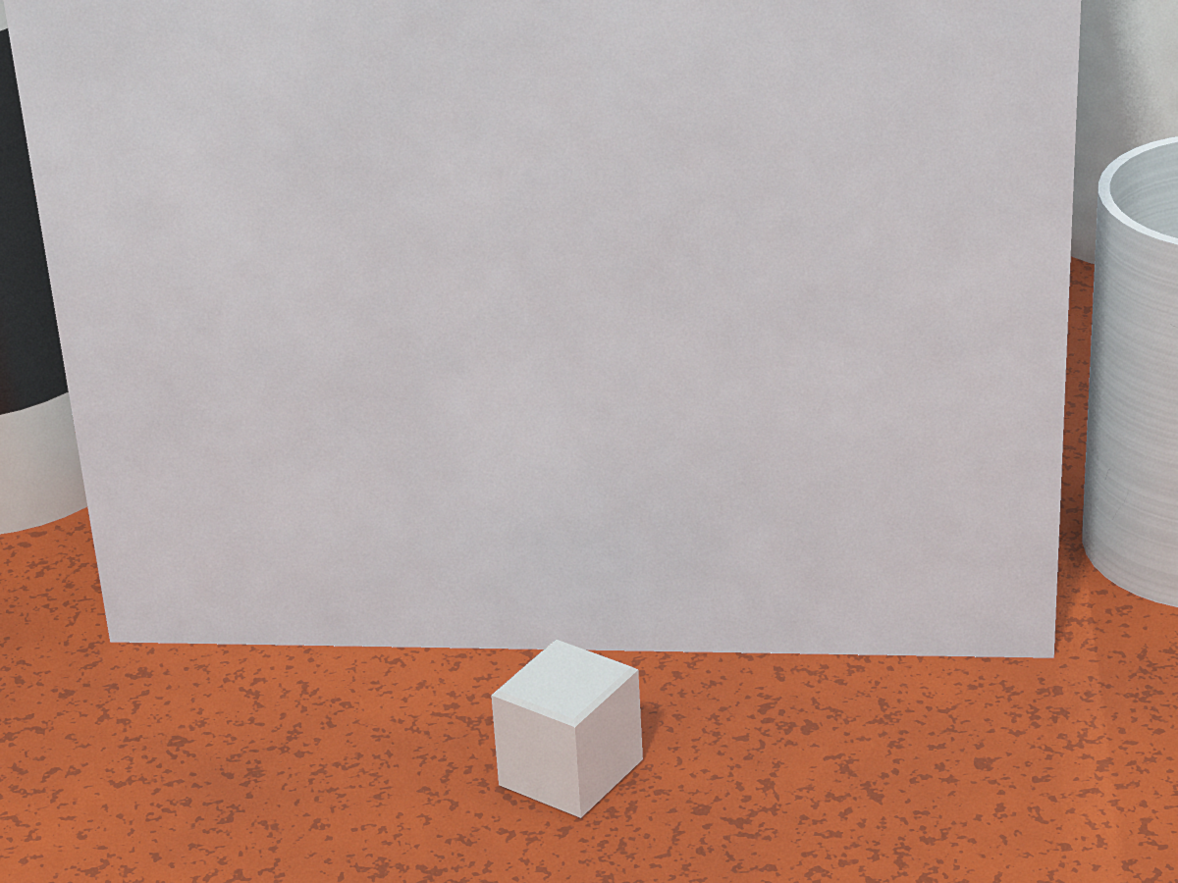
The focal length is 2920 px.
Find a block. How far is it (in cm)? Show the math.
Pixel: (567, 727)
Opposite edges: (538, 799), (596, 654)
Span in the image = √((596 - 538)² + (799 - 654)²) = 156 px
Physical span ≈ 3.9 cm
Distance = focal length · physical span / span in the image = 2920 · 3.9 / 156 = 73.0 cm
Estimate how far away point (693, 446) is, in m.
0.76
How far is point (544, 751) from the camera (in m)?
0.73
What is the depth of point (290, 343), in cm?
75.6
